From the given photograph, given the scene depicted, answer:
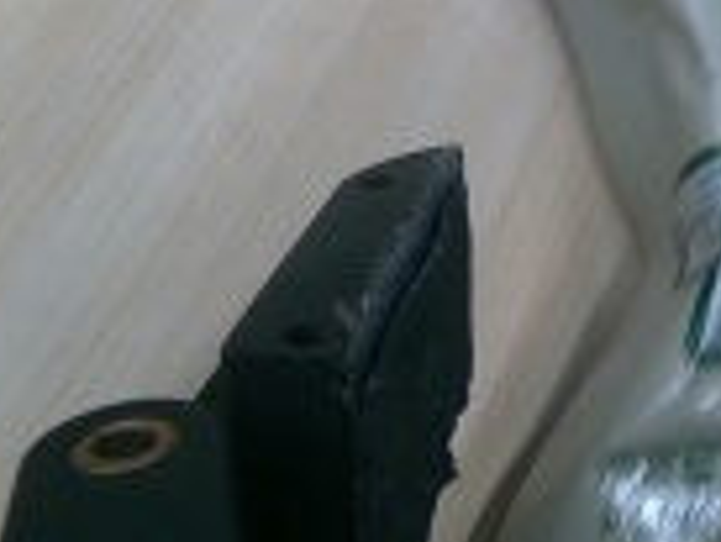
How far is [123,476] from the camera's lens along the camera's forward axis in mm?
70

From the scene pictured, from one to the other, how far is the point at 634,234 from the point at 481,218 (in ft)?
0.058

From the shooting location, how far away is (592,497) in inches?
4.49

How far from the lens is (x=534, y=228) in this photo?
13.2 centimetres

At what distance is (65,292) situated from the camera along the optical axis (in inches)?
5.30

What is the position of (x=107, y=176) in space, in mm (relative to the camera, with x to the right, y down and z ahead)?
(-27, -11, 138)

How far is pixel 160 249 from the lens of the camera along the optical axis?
13.5 centimetres

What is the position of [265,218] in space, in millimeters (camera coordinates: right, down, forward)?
(-10, -6, 135)

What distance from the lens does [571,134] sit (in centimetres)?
13.5

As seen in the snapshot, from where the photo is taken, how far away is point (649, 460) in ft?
0.371

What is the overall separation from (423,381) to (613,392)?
0.039 meters

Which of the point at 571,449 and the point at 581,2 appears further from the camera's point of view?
the point at 581,2

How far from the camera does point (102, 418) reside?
0.075 m

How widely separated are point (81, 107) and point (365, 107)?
0.032m

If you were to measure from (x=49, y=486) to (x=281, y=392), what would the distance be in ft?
0.043

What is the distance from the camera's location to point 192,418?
0.242 feet

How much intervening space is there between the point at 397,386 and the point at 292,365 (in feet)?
0.034

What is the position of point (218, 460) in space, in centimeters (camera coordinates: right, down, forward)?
(-0.7, 1.1, 7.0)

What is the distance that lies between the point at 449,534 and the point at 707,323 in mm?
34
